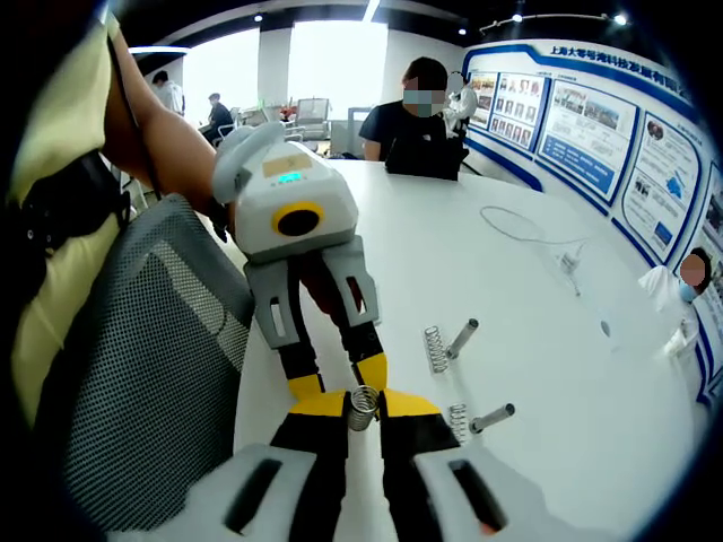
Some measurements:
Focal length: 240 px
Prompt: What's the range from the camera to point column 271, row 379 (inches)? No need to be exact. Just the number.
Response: 8

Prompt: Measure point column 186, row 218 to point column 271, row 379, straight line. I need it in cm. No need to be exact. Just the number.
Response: 18

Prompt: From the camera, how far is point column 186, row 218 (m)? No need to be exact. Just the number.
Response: 0.19

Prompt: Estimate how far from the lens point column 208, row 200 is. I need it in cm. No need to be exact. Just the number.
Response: 21

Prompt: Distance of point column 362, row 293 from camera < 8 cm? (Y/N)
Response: N

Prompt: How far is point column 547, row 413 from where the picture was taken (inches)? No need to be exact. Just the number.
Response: 7

